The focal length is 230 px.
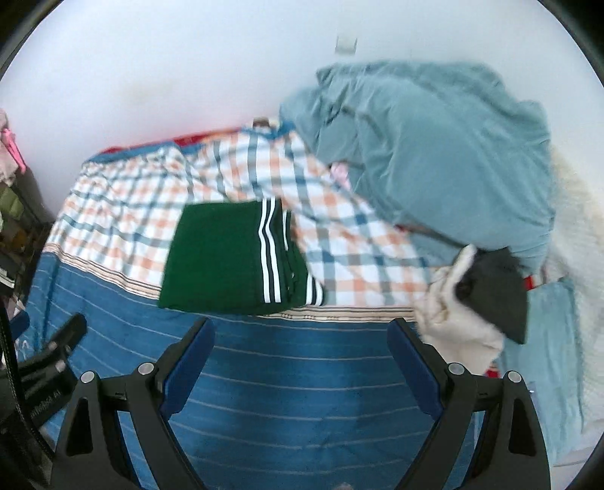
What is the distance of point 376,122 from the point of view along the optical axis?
20.26 inches

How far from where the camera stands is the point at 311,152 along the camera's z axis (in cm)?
67.3

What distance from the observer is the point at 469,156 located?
415mm

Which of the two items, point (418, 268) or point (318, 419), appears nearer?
point (318, 419)

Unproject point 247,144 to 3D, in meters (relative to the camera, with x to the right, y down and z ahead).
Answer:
(-0.195, -0.383, 0.683)

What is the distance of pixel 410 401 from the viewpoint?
0.398m

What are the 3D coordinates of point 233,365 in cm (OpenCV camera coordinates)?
(-14.8, 22.2, 41.9)

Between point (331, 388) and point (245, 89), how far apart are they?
100.7 centimetres

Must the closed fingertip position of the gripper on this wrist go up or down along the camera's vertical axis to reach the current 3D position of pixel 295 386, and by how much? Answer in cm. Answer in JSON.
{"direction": "down", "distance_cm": 22.2}

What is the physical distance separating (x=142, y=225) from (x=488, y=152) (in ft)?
3.363

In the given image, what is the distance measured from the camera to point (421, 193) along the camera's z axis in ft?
1.612

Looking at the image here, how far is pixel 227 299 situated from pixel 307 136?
0.549 m

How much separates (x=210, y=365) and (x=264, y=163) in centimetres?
57.4

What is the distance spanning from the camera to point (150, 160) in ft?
2.399

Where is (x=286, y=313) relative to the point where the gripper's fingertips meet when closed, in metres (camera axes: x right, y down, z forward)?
(-0.041, 0.084, 0.360)

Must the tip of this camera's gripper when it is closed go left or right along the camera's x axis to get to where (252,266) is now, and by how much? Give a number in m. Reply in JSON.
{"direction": "left", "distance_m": 0.113}

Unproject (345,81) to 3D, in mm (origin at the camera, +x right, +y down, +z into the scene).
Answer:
(131, -578, 577)

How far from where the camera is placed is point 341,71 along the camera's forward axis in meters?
0.621

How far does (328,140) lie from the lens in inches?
24.92

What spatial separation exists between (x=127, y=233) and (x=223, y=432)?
2.117 feet

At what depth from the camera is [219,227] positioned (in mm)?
531

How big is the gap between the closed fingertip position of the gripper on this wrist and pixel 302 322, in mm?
367

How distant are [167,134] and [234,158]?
419 millimetres

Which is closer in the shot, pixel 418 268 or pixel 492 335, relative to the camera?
pixel 492 335
